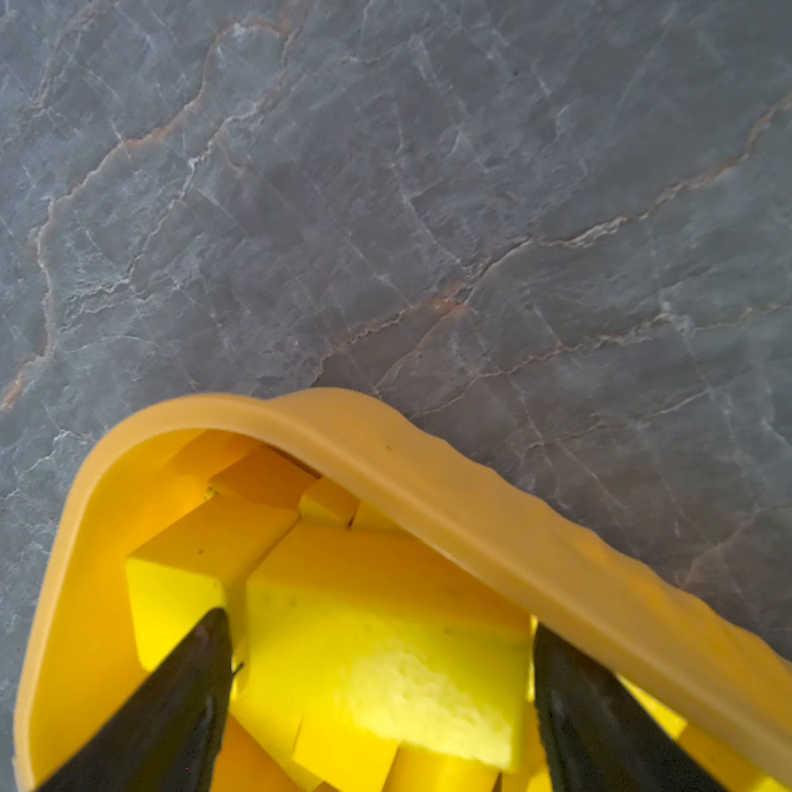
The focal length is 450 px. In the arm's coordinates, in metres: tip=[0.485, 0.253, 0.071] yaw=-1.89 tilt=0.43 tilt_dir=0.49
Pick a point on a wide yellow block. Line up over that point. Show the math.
Wide yellow block: pixel (341, 751)
Where the gripper would land: (380, 637)
Offset right in the picture: about -0.020 m
Offset up in the picture: about -0.060 m
Picture right, in the arm's axes = (cos(yaw), sin(yaw)) = (cos(-1.89), sin(-1.89)) = (-0.314, -0.949)
Picture up, in the arm's axes = (-sin(yaw), cos(yaw)) = (0.949, -0.314)
Move = offset right * picture right + offset up * picture up = -0.020 * (-0.314, -0.949) + (-0.060) * (0.949, -0.314) = (-0.051, 0.038) m
New position = tip + move = (0.485, 0.253) + (-0.051, 0.038) = (0.434, 0.291) m
Distance to move = sqrt((-0.051)^2 + 0.038^2) = 0.064 m
Lined up to begin with (within 0.02 m)? 0.064 >= 0.02, so no
